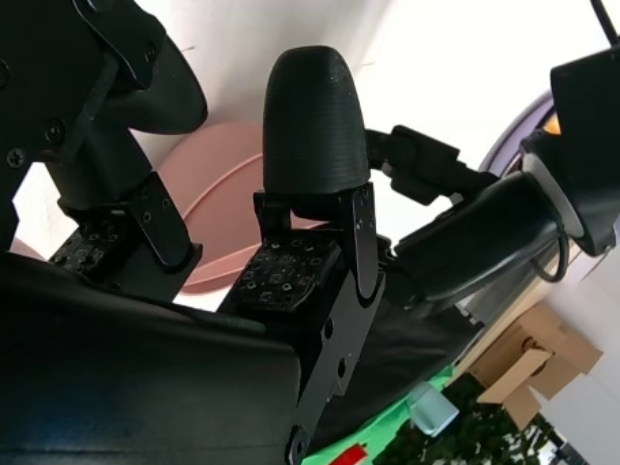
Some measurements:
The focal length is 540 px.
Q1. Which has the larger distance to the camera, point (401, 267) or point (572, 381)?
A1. Point (572, 381).

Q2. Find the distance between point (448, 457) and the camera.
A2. Approx. 3.67 m.

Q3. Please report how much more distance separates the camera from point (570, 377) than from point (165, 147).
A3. Approx. 1.96 m.

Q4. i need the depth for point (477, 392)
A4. Approx. 2.42 m.

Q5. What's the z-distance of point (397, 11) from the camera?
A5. Approx. 0.36 m.

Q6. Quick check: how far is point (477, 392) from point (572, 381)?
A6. Approx. 0.42 m.

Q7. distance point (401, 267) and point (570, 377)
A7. Approx. 2.33 m.

